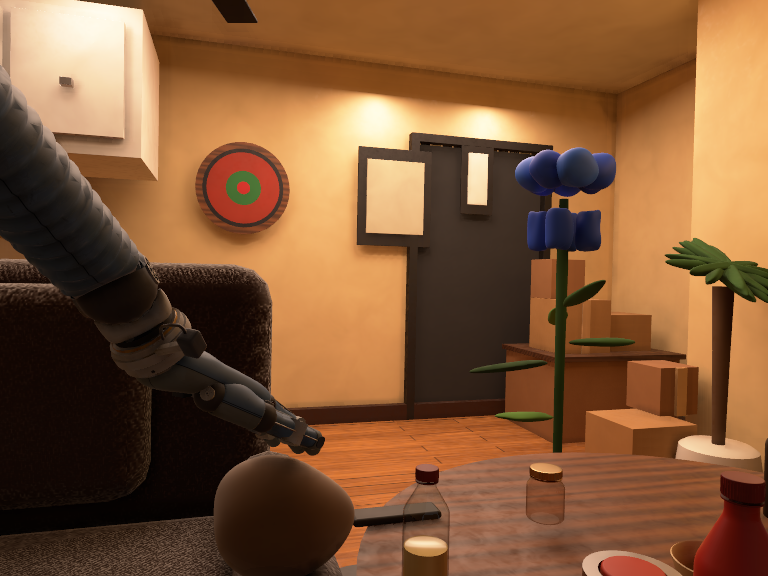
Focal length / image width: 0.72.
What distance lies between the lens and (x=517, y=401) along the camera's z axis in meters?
4.585

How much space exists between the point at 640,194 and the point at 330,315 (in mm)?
2930

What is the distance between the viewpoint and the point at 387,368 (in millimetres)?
4700

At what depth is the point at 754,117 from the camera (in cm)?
303.1

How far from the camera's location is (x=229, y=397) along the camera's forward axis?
2.171 feet

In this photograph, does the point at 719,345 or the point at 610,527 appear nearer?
the point at 610,527

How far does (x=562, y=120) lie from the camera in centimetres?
509.9

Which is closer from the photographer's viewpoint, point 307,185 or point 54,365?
point 54,365

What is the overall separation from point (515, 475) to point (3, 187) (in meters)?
1.086

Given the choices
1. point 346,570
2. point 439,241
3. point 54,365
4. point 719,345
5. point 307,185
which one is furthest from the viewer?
point 439,241

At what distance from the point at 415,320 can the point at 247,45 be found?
254.4cm

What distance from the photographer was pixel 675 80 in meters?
4.570

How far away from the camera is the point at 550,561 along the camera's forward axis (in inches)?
33.02

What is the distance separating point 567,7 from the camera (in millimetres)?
3608

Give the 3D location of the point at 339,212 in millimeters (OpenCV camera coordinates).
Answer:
(-363, -617, 4556)

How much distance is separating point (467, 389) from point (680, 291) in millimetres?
1906

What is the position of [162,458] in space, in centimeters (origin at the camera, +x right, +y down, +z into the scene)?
(-57.4, 44.2, 144.5)

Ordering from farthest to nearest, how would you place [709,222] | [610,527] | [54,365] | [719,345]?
1. [709,222]
2. [719,345]
3. [54,365]
4. [610,527]

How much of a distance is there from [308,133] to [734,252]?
308.2cm

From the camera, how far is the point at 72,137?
3119 millimetres

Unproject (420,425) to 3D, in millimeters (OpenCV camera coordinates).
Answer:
(295, 1111, 4509)

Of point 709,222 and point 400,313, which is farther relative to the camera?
point 400,313

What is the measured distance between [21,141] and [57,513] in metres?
1.310
